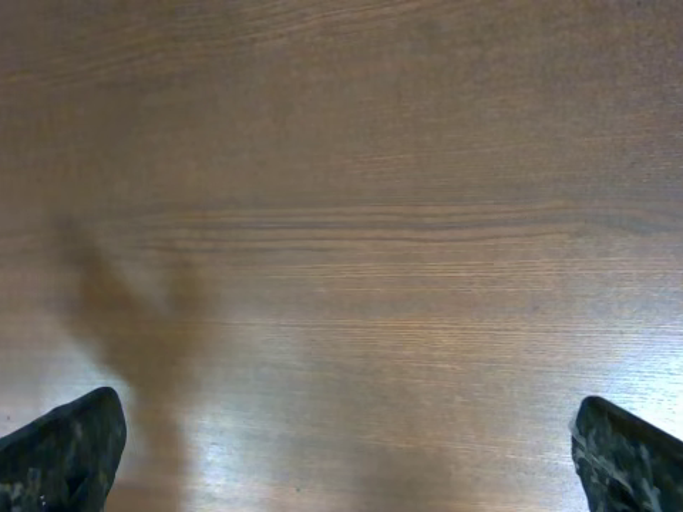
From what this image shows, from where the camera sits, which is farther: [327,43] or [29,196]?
[29,196]

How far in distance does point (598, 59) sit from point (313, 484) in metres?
0.426

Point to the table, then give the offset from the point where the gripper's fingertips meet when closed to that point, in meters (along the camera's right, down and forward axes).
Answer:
(372, 214), offset (0.023, -0.069, 0.283)

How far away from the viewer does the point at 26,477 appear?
68 millimetres

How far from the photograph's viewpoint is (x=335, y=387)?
1.358 ft

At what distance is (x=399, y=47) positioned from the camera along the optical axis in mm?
351

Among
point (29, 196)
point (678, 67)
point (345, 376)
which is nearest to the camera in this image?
point (678, 67)

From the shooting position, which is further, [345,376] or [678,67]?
[345,376]

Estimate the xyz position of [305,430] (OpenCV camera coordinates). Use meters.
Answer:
(-0.033, 0.162, 0.431)

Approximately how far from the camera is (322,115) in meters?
0.378

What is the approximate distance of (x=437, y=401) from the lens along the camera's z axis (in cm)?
38.7

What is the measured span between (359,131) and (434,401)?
9.15 inches

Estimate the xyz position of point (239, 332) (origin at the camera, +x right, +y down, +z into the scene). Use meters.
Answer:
(-0.095, 0.071, 0.435)

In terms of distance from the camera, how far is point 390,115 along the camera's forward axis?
36.1 centimetres

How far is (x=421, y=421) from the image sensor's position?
0.394 meters

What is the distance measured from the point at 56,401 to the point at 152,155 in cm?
31.0

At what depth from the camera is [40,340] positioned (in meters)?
0.517

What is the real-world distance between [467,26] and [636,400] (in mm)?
305
